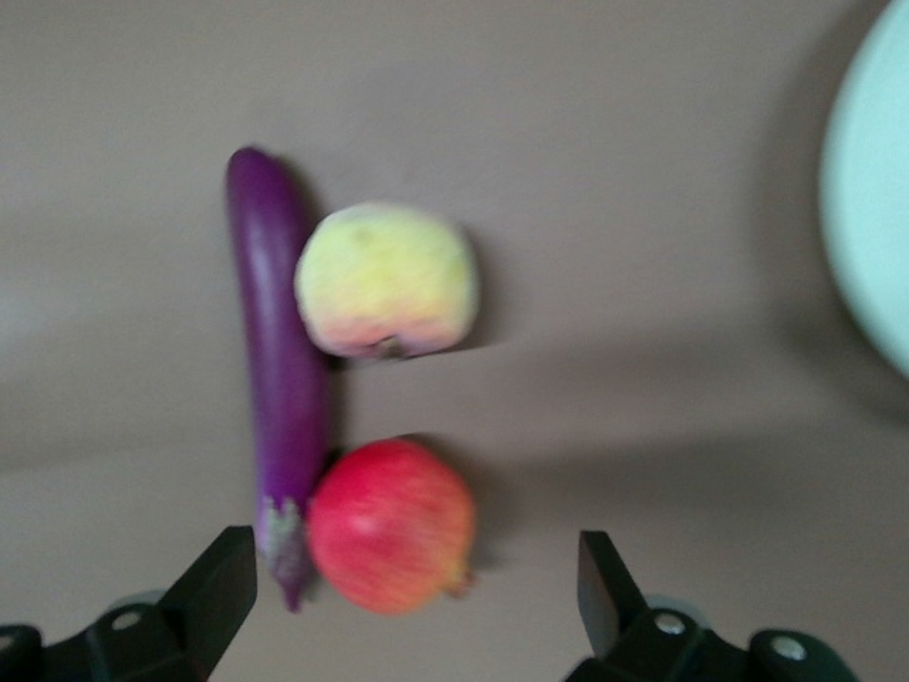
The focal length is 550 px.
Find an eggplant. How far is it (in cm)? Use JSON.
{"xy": [273, 223], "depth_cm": 25.4}
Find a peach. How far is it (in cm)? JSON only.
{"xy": [387, 284], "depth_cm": 22.0}
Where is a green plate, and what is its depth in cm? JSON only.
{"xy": [867, 145], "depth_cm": 23.5}
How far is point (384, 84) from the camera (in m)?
0.283
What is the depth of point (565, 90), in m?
0.270
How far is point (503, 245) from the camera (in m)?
0.283
